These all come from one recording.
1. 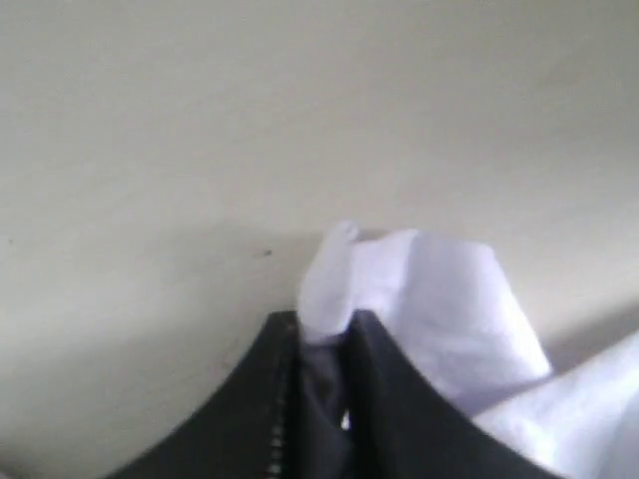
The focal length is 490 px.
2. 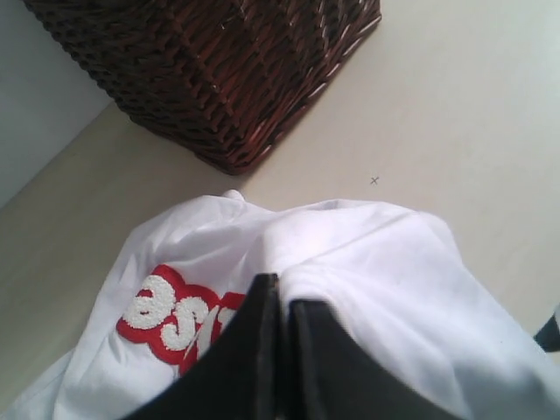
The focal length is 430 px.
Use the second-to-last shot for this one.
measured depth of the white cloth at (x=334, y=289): 13 centimeters
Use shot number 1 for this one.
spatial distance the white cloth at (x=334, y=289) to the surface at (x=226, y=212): 4 centimeters
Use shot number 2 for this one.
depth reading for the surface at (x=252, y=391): 7 centimeters
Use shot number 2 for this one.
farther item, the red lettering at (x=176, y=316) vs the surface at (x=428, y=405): The red lettering at (x=176, y=316)
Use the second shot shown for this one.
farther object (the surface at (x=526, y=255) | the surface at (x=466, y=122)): The surface at (x=466, y=122)
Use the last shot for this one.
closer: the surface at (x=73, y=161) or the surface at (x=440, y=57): The surface at (x=440, y=57)
